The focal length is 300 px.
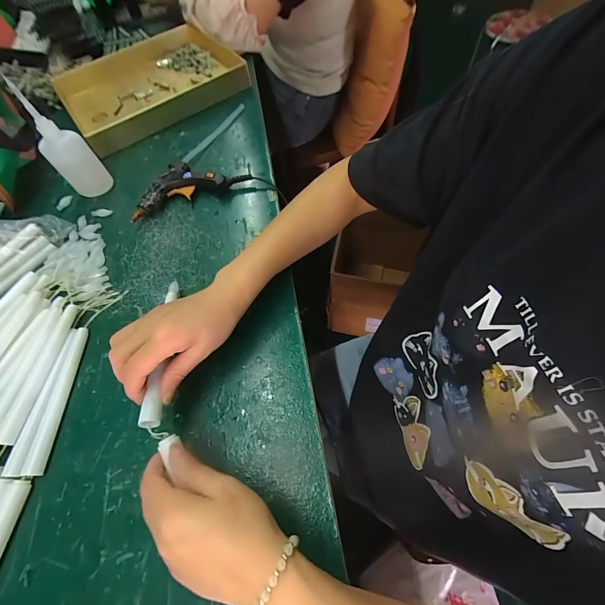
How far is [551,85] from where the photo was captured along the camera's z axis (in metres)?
0.18

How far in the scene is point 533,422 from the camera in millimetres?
203

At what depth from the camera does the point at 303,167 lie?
1091 mm

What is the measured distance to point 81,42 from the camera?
0.63 m

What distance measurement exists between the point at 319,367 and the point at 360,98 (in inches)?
30.06

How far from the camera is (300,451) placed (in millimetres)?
281

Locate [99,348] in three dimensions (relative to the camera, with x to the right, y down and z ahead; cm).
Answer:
(-23.4, 5.3, 34.8)

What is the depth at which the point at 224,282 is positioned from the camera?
0.974ft

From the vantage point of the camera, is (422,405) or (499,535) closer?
(499,535)

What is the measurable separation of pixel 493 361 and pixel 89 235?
1.679ft

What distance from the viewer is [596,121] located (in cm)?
16.6

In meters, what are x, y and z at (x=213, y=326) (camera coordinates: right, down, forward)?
(-0.083, 0.022, 0.281)

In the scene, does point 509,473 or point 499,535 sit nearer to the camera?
point 509,473

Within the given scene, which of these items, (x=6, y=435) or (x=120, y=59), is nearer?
(x=6, y=435)

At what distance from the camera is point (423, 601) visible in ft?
2.31

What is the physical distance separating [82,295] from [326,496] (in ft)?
1.19

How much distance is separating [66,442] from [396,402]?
0.39 meters

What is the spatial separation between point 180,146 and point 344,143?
655 millimetres

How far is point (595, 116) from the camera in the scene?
0.546 ft

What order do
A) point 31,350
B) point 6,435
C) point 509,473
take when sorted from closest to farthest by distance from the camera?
point 509,473, point 6,435, point 31,350

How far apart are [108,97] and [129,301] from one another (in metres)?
0.49

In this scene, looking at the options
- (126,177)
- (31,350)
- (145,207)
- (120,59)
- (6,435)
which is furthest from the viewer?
(120,59)

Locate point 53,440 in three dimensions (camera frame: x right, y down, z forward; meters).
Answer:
(-0.249, 0.138, 0.302)
